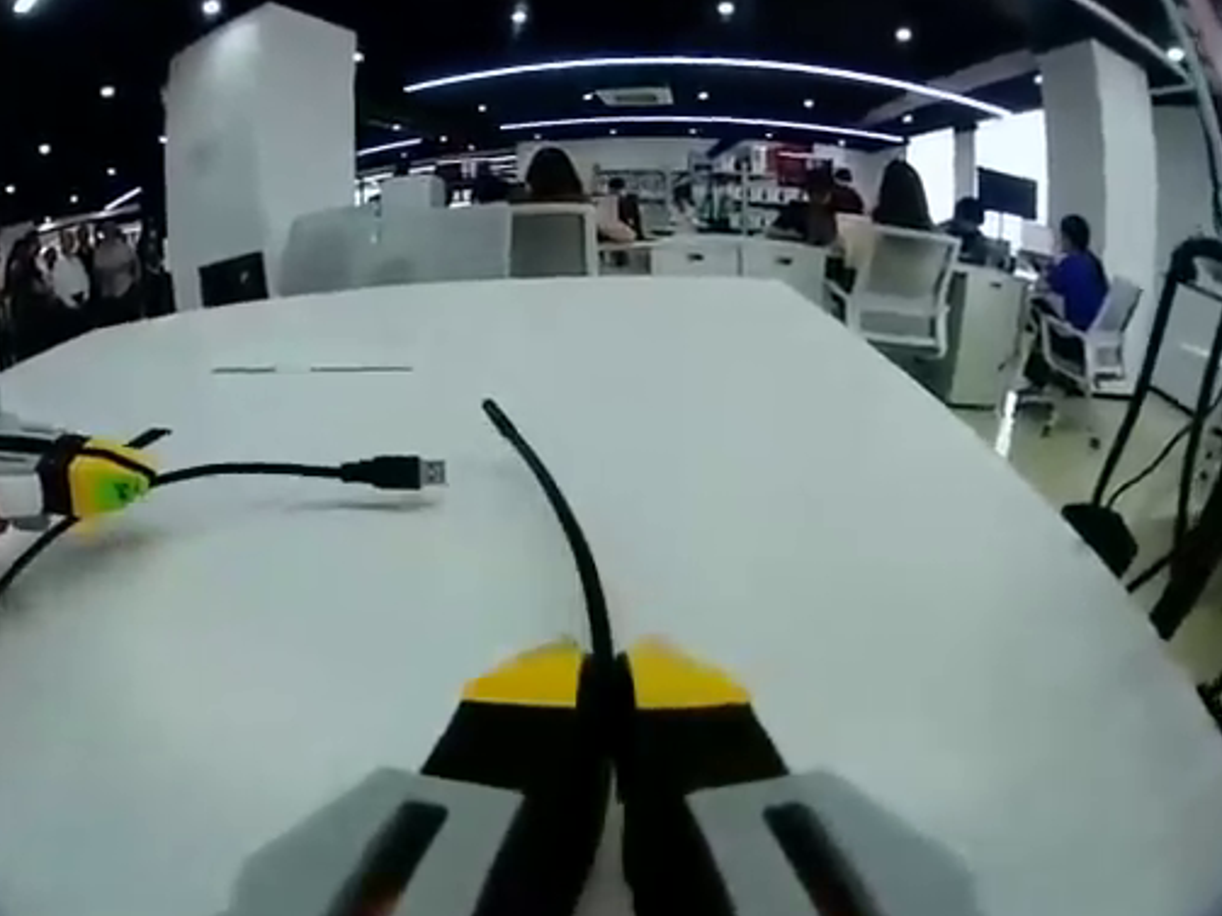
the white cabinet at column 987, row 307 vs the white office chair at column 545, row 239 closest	The white office chair.
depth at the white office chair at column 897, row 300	188.4 cm.
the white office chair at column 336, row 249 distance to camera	165.2 cm.
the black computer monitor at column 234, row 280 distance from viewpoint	220.6 cm.
